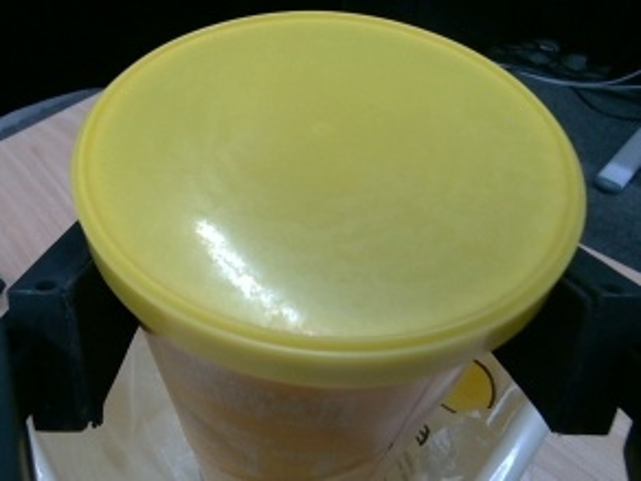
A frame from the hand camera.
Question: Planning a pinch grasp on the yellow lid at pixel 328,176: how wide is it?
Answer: 7.4 cm

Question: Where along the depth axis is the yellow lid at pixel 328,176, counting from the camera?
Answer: 7.1 cm

